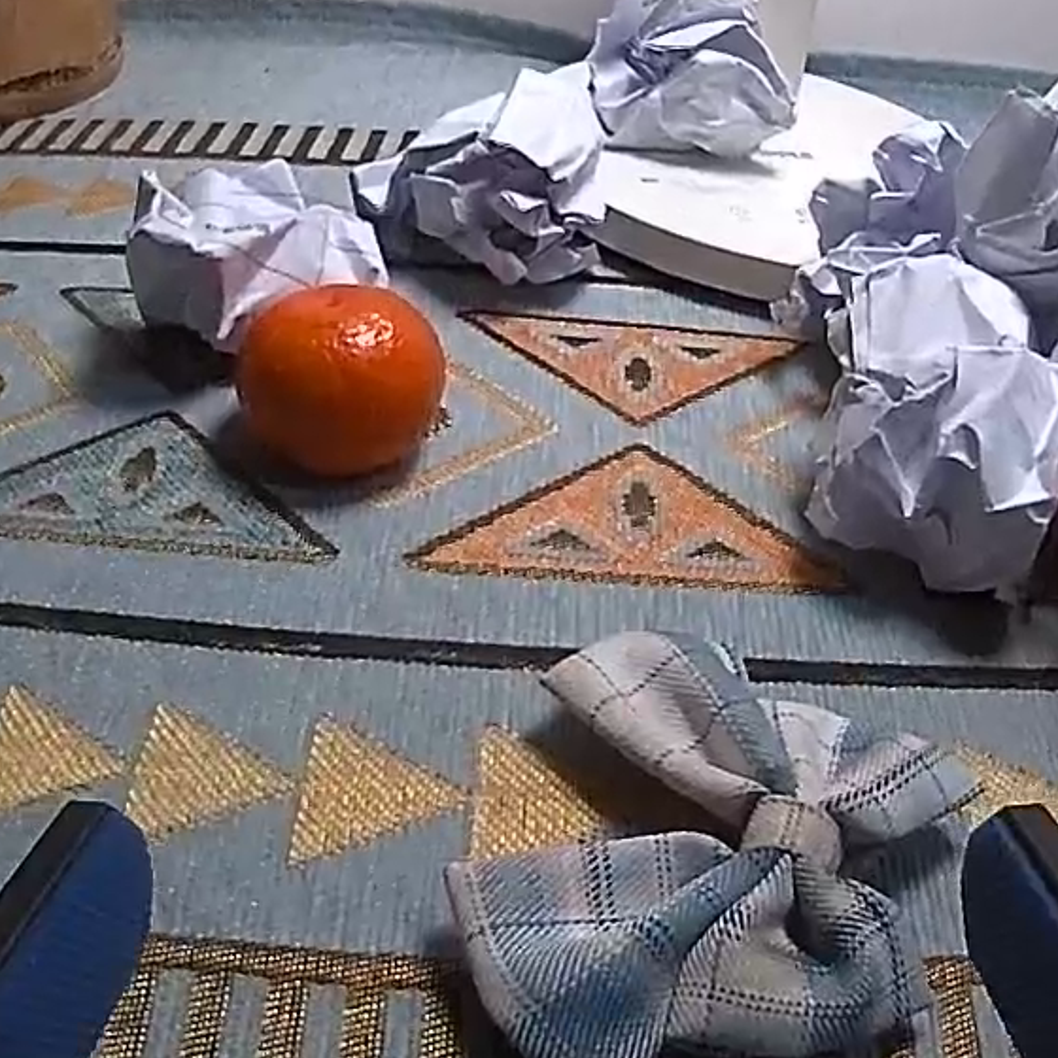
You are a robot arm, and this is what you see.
> Is the claim 'the small orange fruit at x=346, y=369 is not on the left side of the photo' correct?
no
> Which of the image's two halves, left or right, should you print if you want the small orange fruit at x=346, y=369 in the print?
left
